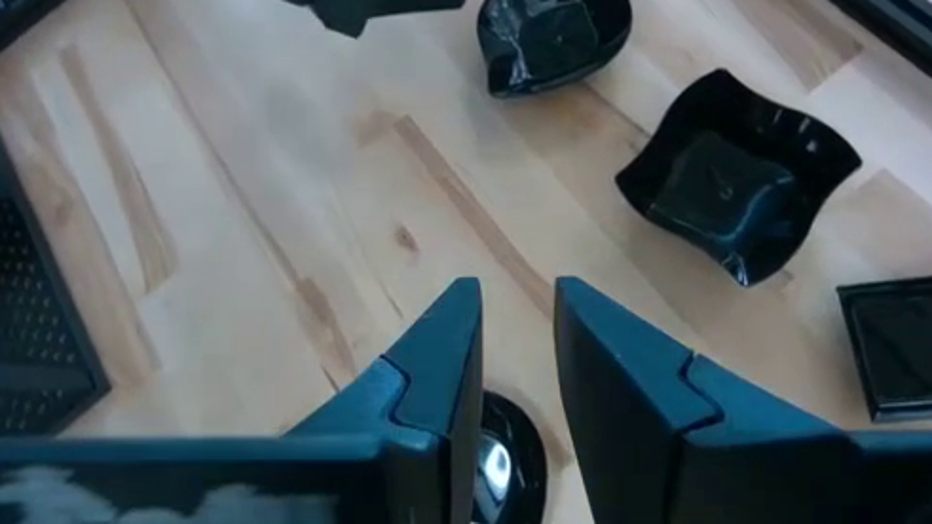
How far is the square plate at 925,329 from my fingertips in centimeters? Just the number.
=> 26.8
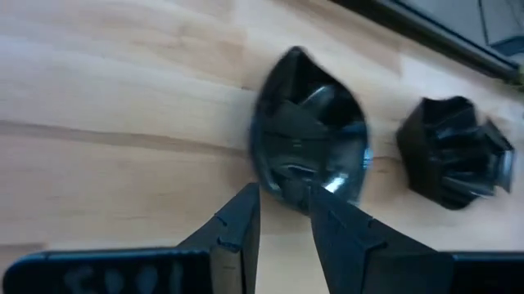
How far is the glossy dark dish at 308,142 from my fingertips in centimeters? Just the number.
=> 5.7
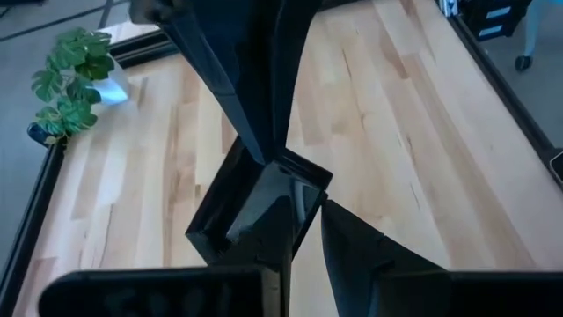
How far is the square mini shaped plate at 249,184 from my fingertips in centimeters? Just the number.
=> 3.3
